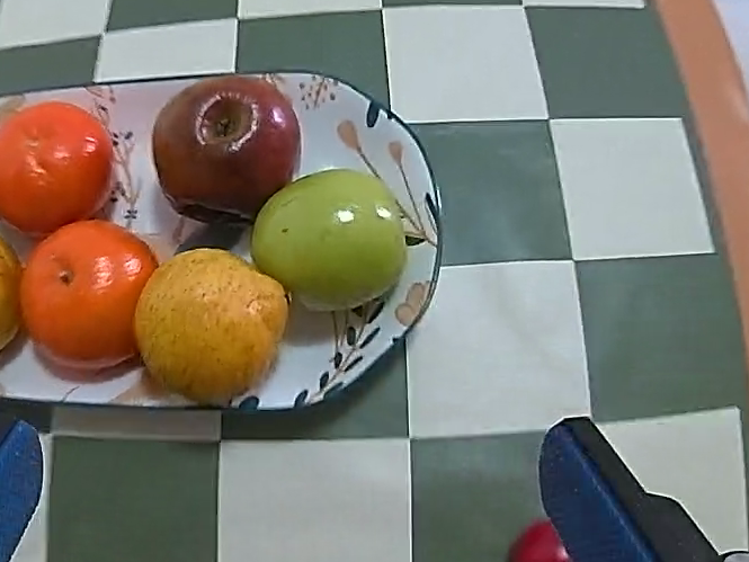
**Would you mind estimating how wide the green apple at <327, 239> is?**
About 60 mm

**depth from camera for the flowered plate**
About 281 mm

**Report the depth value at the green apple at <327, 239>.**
About 253 mm

